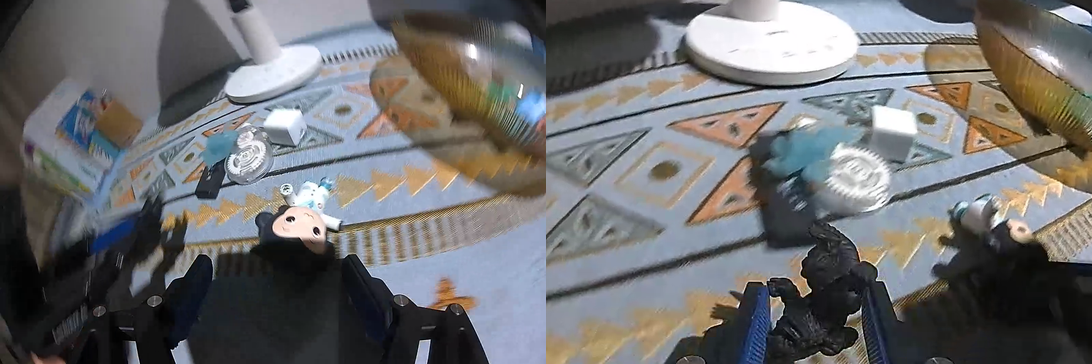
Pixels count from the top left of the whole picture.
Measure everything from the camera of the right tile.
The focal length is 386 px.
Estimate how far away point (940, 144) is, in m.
0.270
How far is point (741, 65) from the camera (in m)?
0.275
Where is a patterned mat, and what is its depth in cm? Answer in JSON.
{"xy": [579, 178], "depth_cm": 20.2}
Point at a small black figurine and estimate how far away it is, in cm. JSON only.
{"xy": [826, 294], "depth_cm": 12.6}
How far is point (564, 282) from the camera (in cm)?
15.7
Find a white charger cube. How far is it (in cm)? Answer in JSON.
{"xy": [894, 133], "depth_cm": 23.1}
